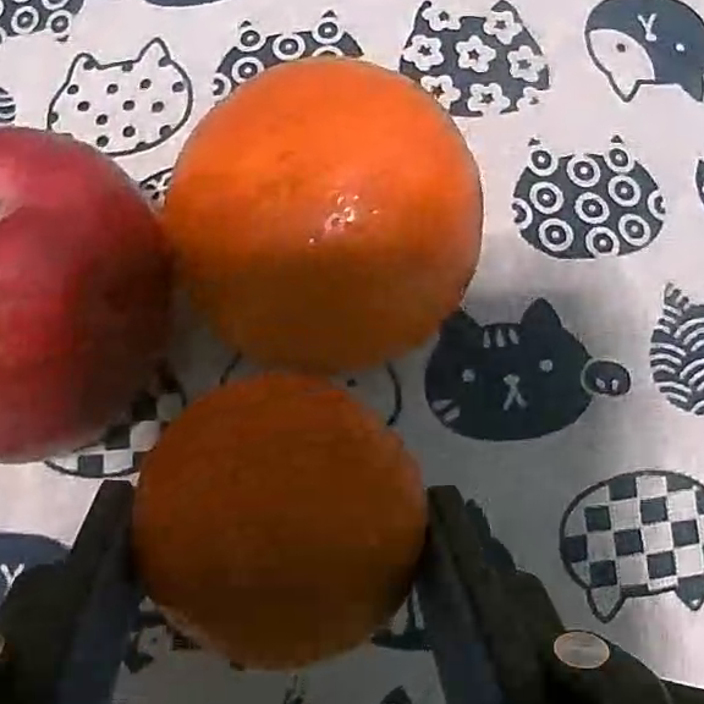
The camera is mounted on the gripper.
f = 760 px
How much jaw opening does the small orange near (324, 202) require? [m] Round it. 0.06m, roughly.
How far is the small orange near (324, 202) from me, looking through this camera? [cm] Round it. Depth: 13cm.
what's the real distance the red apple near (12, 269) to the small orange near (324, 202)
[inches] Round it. The distance is about 2in.
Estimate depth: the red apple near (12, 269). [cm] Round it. Roughly 13cm.
